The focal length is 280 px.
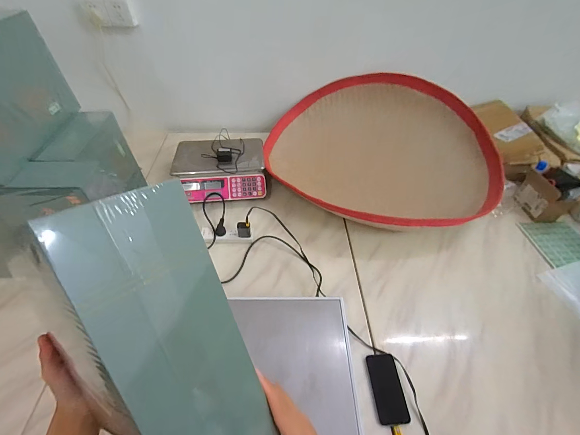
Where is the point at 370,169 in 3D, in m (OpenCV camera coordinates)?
(0.352, -0.209, 1.216)

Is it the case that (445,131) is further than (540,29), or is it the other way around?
(540,29)

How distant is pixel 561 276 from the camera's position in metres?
0.842

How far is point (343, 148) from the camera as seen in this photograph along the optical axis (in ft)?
4.211

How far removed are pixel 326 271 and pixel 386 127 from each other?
77.8 centimetres

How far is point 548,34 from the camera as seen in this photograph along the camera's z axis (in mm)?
1236

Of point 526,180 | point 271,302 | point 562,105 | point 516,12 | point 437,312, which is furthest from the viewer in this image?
point 516,12

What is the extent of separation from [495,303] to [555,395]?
0.225m

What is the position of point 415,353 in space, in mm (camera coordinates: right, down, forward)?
(322, 349, 710)

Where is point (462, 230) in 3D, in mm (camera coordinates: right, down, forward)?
(604, 45, 970)

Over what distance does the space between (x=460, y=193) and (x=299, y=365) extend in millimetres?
842

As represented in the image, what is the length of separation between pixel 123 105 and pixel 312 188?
1001 millimetres

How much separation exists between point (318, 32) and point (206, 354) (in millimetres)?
1833

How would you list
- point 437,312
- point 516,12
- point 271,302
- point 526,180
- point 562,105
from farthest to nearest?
1. point 516,12
2. point 562,105
3. point 526,180
4. point 437,312
5. point 271,302

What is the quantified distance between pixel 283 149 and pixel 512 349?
103.6 centimetres

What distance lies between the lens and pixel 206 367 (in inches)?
8.62

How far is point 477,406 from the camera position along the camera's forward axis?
2.073 feet

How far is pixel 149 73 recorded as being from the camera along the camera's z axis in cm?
132.4

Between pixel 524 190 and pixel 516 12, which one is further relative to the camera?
pixel 516 12

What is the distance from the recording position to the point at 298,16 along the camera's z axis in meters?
1.515

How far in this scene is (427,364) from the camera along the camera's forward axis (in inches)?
27.03

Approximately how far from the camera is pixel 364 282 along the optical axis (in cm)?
84.5
